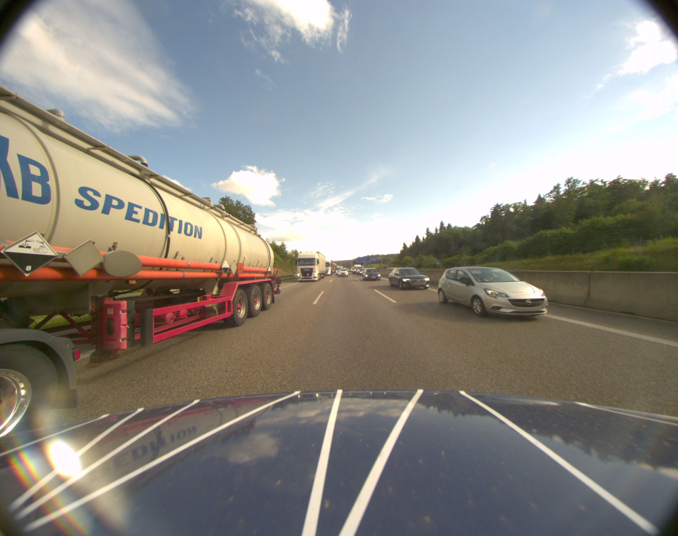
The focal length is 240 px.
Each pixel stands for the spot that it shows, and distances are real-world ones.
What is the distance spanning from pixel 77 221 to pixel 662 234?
50.0 metres

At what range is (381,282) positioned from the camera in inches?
976

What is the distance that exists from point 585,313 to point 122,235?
11.8m

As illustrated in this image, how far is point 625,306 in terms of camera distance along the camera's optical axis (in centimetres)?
674

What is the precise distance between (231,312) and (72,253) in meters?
3.57

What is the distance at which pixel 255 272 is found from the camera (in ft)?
26.7

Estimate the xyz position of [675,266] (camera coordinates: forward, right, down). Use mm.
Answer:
(20567, 28928, -334)

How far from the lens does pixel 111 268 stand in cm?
294

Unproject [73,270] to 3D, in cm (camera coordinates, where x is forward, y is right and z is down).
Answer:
(255, -285, 0)

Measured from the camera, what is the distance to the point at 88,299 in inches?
129

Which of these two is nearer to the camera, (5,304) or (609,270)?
(5,304)

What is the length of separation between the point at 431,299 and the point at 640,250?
1196 inches

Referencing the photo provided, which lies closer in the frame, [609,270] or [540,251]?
[609,270]

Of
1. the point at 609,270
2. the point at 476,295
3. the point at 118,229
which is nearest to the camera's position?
the point at 118,229

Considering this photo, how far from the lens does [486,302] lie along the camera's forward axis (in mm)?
6668

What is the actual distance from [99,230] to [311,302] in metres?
9.17

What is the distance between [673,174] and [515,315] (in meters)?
127

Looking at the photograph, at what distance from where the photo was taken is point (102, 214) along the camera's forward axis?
10.1ft

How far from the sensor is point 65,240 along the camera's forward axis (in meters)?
2.68

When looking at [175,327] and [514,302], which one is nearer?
[175,327]

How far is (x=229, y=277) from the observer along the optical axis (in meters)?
6.61

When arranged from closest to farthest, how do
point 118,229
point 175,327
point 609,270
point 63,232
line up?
1. point 63,232
2. point 118,229
3. point 175,327
4. point 609,270

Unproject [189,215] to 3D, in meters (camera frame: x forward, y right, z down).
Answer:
(5.32, -3.37, -1.24)
